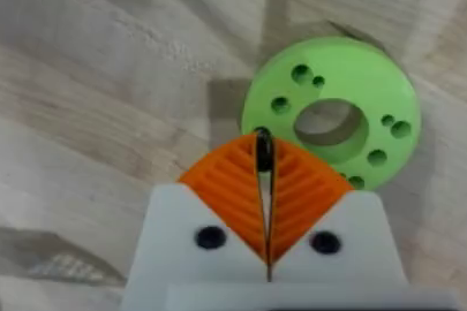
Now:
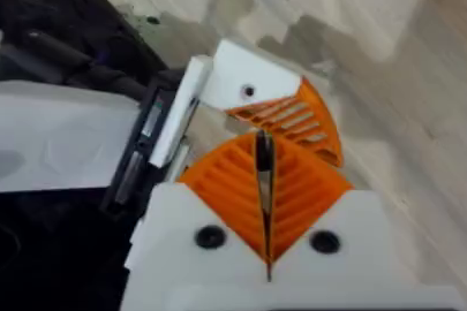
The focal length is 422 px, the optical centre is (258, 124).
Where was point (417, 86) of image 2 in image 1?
hidden
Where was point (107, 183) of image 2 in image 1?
out of view
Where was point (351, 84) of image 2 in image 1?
[83, 279]
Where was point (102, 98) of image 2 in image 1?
out of view
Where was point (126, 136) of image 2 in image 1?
out of view
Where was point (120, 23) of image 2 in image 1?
out of view
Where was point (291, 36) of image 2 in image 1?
out of view
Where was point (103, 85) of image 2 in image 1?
out of view
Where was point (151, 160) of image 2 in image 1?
out of view
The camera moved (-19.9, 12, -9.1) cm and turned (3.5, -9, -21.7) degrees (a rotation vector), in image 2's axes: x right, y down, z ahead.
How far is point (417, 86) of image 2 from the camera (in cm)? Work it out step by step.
Match in image 1: hidden, so can't triangulate
Depth ~ 37.8 cm
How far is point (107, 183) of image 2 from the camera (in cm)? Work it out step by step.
Match in image 1: out of view, so can't triangulate
Depth ~ 25.7 cm
